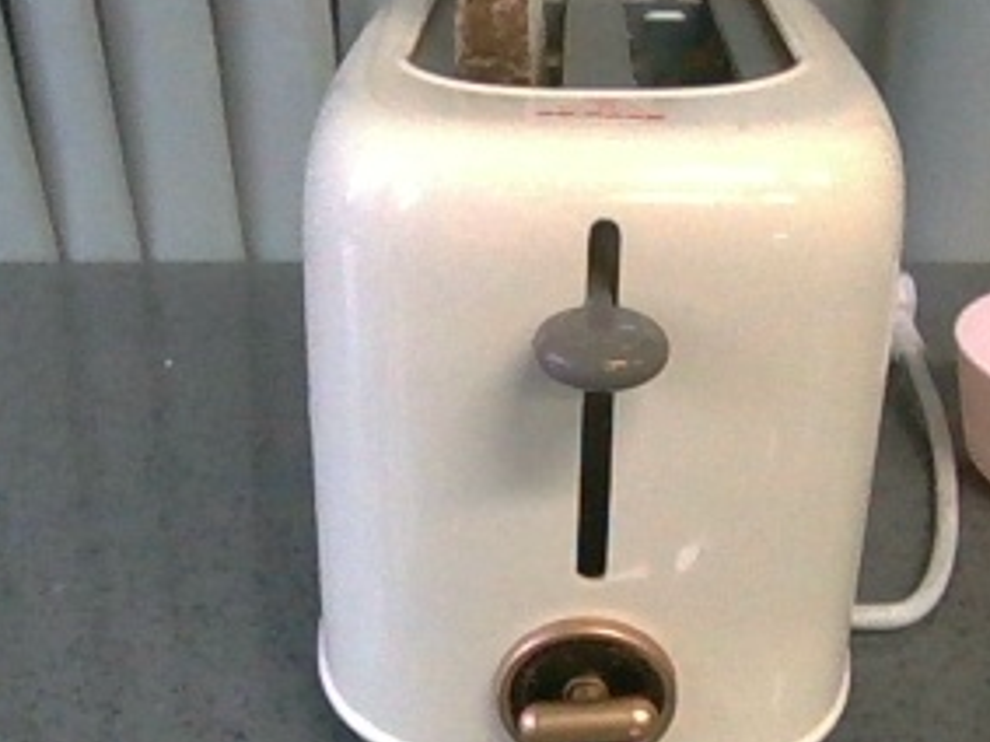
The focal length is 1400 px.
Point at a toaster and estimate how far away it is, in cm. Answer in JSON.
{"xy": [603, 285], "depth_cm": 26.2}
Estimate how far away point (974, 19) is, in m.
0.595
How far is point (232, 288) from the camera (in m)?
0.615
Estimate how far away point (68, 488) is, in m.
0.472
